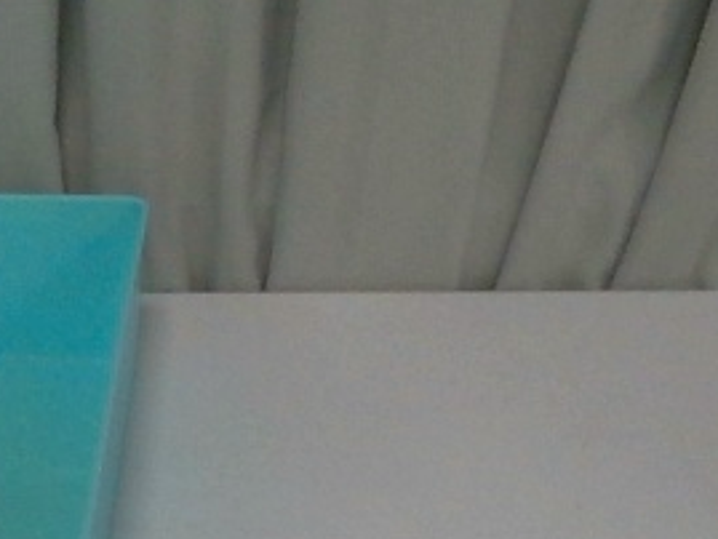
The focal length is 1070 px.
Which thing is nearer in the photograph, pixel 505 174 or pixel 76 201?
pixel 76 201

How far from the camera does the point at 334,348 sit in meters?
0.670

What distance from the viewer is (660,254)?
691 millimetres

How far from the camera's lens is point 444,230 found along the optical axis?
2.146 feet

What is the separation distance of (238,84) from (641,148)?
0.804 feet

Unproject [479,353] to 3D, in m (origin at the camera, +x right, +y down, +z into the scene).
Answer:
(0.072, 0.053, 0.682)

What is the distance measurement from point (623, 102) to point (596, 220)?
74 millimetres

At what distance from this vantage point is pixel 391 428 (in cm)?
59.4

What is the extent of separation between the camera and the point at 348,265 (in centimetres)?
65.5

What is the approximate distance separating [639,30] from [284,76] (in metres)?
0.196

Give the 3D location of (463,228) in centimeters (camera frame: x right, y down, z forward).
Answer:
(5.9, -2.4, 65.9)

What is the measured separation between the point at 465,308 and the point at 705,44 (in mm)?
213

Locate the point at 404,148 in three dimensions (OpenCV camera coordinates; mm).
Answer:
(24, -68, 625)

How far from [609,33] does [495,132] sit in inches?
3.10

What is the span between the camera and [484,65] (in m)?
0.608

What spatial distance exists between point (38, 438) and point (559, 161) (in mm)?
339

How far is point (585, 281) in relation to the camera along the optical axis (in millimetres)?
704

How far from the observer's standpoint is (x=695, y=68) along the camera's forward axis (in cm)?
64.3

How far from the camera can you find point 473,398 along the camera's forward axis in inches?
24.90
